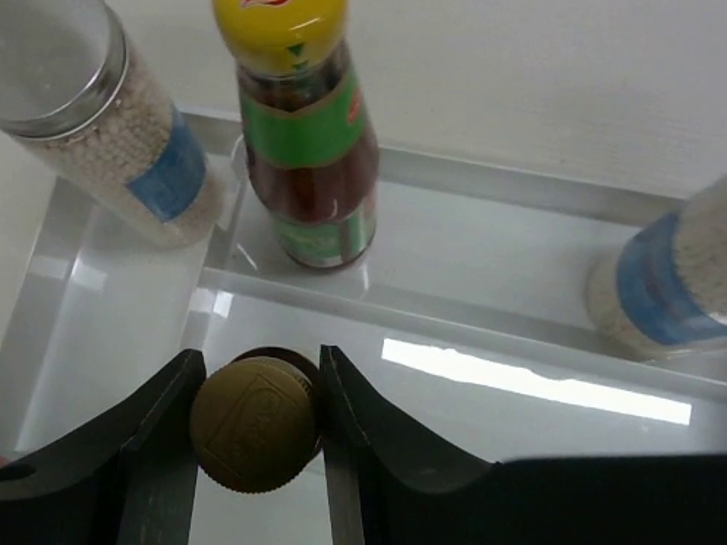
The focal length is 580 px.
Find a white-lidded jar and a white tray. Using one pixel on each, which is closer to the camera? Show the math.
White-lidded jar: pixel (52, 69), depth ≈ 19.5 cm
White tray: pixel (459, 314), depth ≈ 30.1 cm
Depths: 19.5 < 30.1
Closer to the camera: white-lidded jar
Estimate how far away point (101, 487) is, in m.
0.07
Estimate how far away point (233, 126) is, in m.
0.30
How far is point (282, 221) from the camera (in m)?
0.24
